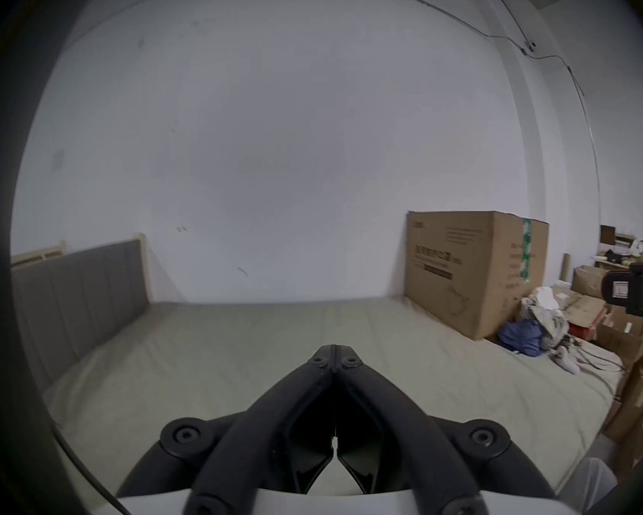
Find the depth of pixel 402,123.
107.1 centimetres.
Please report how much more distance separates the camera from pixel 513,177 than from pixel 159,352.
73.2 centimetres.
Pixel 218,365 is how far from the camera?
56.0 centimetres.
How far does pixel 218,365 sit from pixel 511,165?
238.8 centimetres.
